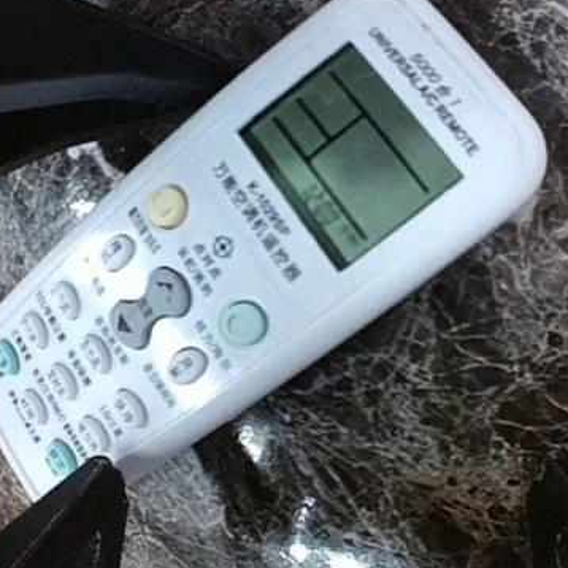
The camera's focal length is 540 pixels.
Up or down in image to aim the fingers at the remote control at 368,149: Up
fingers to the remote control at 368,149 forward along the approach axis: 2 centimetres
